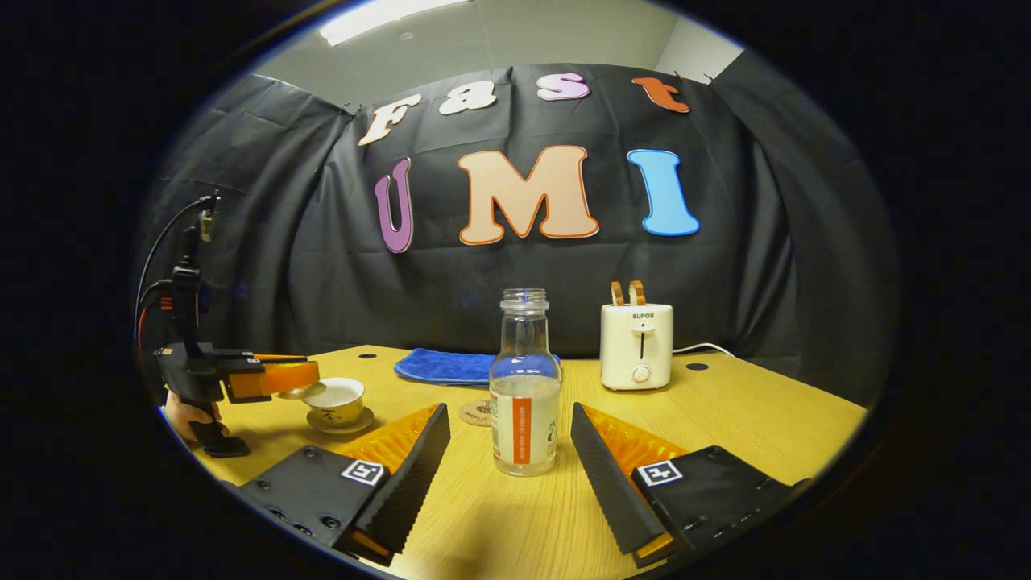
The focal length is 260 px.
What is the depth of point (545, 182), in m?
0.608
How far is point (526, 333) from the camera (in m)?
0.196
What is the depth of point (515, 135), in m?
0.621
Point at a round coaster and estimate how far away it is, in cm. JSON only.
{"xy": [474, 412], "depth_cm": 32.7}
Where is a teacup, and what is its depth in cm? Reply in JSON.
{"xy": [338, 405], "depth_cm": 21.2}
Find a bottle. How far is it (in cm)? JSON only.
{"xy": [524, 367], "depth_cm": 18.6}
